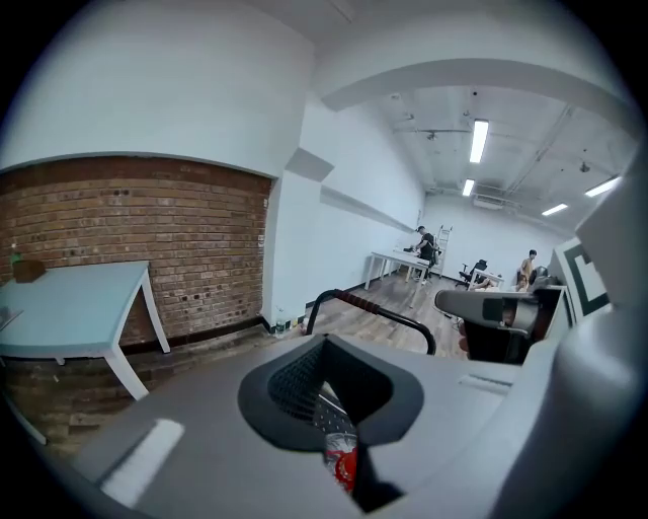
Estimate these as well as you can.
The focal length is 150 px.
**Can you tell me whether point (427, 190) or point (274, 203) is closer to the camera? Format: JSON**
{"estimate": "point (274, 203)"}

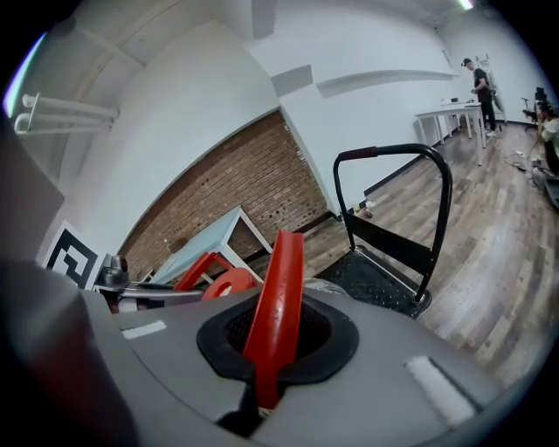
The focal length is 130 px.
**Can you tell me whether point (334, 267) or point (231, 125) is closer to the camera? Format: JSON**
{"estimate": "point (334, 267)"}

